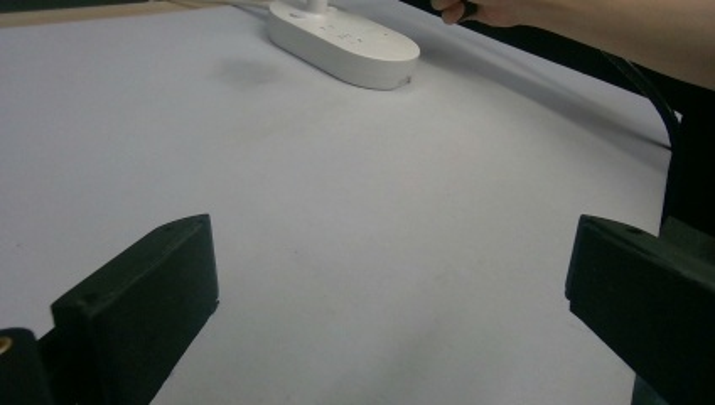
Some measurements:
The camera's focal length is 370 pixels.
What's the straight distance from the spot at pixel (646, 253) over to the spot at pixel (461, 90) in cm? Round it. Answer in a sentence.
My estimate is 34 cm.
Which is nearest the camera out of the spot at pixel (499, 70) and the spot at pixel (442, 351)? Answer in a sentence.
The spot at pixel (442, 351) is in front.
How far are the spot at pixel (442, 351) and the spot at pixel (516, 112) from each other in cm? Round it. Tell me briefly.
Best guess: 29 cm.
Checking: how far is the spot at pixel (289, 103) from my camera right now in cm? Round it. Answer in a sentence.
Its depth is about 30 cm.
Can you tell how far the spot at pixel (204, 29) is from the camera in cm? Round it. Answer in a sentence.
Its depth is about 38 cm.
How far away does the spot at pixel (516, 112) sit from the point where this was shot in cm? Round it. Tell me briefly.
Around 37 cm.
